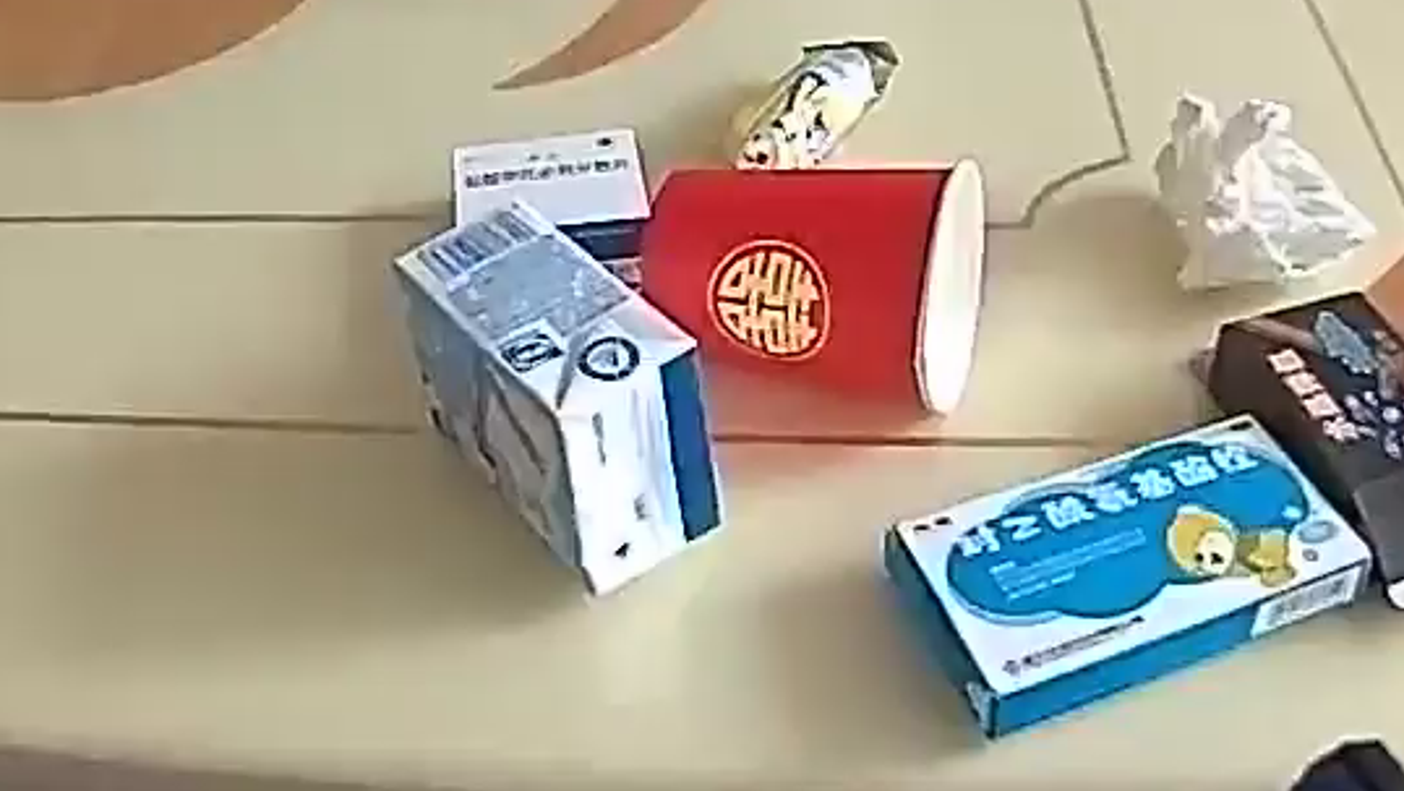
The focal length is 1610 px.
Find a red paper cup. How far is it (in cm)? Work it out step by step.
Location: (844, 278)
Opposite edges: (803, 378), (818, 167)
Size in pixels = sqrt((818 - 803)^2 + (378 - 167)^2) = 212 px
Real size ≈ 5.8 cm
Distance from the camera = focal length * real size / size in pixels = 1610 * 5.8 / 212 = 44.0 cm
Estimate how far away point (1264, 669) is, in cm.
37.9
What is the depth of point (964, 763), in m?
0.37
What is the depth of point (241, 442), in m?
0.46
